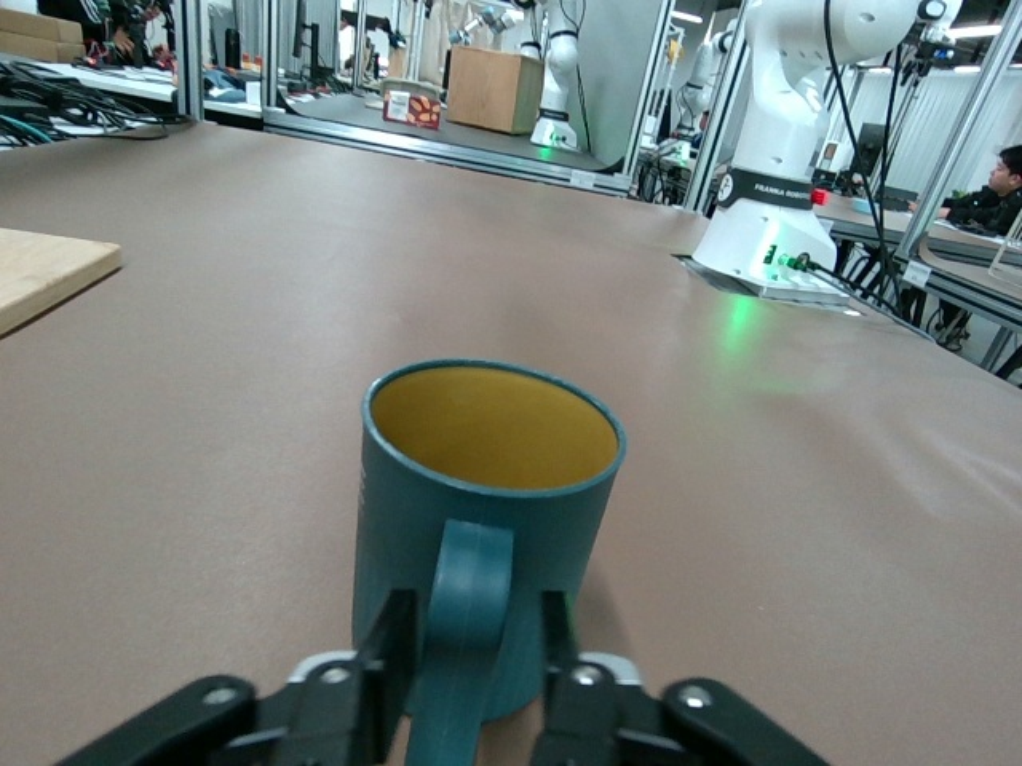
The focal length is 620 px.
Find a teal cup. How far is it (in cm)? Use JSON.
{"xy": [491, 458], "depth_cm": 22.0}
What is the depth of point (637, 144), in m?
2.14
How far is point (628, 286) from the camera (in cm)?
74.5
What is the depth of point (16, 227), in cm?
53.5
